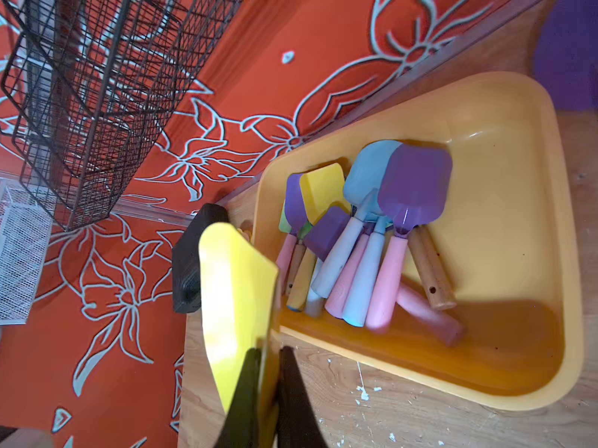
From the look of it, the tub seen at (502, 194) is 10.6 inches from the camera.
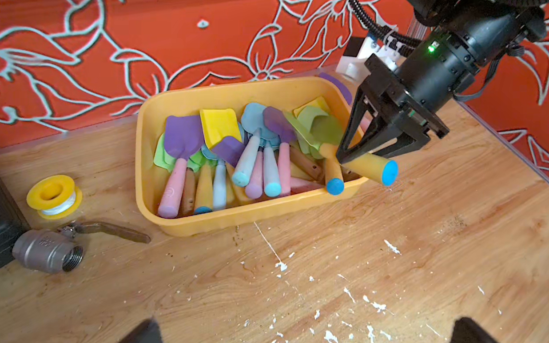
From the look of it, the wooden table seen at (472, 257) is 17.8 inches from the camera.
